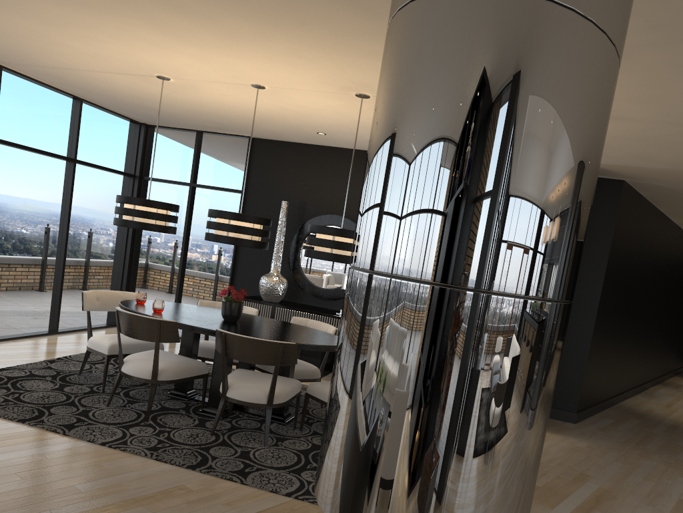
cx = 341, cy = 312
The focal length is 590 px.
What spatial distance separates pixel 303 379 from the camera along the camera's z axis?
206 inches

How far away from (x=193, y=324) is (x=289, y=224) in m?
3.12

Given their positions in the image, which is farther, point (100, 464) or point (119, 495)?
point (100, 464)

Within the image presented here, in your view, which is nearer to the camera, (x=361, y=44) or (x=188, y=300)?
(x=361, y=44)

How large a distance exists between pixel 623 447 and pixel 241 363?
12.8ft

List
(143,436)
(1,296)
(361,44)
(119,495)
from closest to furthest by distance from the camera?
(119,495), (361,44), (143,436), (1,296)

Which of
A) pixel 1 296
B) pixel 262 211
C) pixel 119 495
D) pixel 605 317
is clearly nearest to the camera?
pixel 119 495

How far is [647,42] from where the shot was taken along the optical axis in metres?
2.85

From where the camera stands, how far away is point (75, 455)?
367 centimetres

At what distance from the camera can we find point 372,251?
1327 mm

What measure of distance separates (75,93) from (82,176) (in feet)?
3.16

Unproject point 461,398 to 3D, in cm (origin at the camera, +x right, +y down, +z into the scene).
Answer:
(26, 18, 125)

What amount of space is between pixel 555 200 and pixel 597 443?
5.37m

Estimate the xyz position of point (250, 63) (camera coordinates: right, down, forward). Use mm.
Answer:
(-660, -1804, 4268)

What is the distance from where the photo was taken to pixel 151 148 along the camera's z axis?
7.84 metres

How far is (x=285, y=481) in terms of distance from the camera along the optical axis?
12.3 ft

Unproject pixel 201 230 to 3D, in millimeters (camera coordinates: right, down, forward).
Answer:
(-1844, -1087, 7732)

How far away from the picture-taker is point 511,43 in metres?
1.17

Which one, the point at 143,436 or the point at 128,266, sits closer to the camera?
the point at 143,436

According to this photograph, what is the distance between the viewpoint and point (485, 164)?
1194mm

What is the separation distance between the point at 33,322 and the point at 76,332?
62 cm

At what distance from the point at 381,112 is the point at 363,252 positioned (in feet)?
1.07

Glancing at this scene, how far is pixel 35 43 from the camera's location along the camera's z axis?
4.64m
